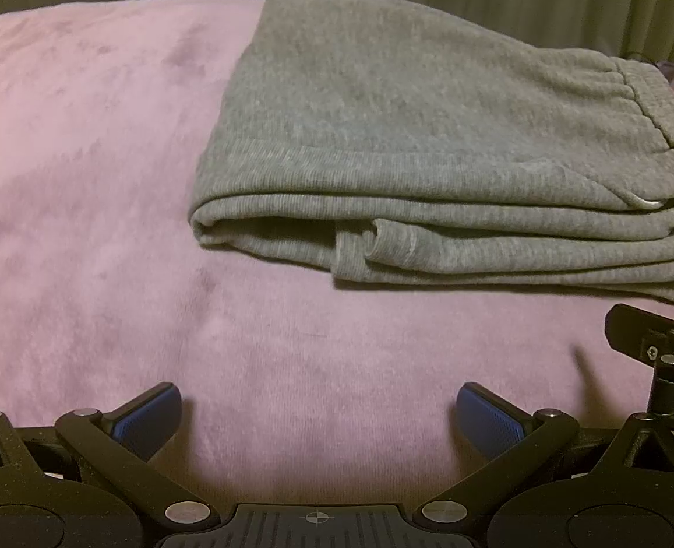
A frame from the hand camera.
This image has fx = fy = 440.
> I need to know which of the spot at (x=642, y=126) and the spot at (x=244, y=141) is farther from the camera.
the spot at (x=642, y=126)
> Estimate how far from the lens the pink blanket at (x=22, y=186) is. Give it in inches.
~8.6 in
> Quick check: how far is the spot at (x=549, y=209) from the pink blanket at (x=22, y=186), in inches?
~12.1 in
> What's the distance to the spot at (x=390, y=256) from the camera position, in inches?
~7.6 in
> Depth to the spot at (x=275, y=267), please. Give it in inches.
~8.5 in
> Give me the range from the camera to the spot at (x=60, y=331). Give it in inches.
~6.8 in
